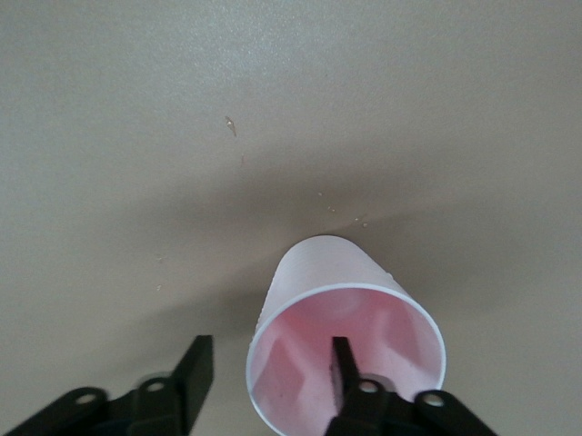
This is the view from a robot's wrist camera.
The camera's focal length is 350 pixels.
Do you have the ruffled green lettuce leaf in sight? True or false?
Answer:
False.
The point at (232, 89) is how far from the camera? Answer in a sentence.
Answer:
That's 17.4 cm.
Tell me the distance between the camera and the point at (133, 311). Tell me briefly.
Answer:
Approximately 20.8 cm.
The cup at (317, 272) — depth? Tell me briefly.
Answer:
Depth: 13.9 cm.
